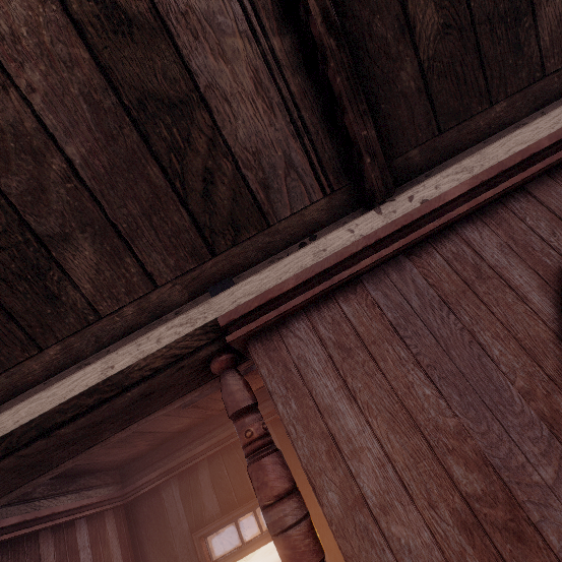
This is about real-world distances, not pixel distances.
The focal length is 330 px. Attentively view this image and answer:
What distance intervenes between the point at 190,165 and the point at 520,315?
94.1 inches

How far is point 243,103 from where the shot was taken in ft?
7.55

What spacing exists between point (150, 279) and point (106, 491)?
4.97 metres

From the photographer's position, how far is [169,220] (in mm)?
2416

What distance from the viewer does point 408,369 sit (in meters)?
1.97

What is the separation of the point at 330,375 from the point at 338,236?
98 cm

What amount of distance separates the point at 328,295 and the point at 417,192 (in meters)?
1.01

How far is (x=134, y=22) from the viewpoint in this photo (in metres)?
2.08

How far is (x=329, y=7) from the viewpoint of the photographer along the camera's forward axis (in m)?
2.03

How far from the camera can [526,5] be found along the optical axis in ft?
8.03

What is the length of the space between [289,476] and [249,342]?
0.86 metres

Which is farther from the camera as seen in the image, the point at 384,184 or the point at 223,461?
the point at 223,461

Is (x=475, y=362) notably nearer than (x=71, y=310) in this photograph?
Yes

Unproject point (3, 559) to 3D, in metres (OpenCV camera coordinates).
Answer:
(-3.15, 3.17, 3.71)

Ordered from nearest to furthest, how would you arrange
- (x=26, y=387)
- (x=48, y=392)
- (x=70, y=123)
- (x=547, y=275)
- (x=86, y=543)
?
(x=547, y=275), (x=70, y=123), (x=48, y=392), (x=26, y=387), (x=86, y=543)

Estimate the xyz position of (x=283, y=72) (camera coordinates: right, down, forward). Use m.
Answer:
(0.02, -1.44, 2.29)

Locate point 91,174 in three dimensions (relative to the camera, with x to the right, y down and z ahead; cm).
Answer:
(-128, -72, 226)

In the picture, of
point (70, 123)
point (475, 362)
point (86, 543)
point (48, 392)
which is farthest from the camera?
point (86, 543)

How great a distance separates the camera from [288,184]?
2492 mm

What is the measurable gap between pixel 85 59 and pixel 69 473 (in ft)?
17.6

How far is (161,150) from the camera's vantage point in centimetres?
229

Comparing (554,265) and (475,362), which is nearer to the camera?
(475,362)

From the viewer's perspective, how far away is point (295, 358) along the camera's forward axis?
7.05ft
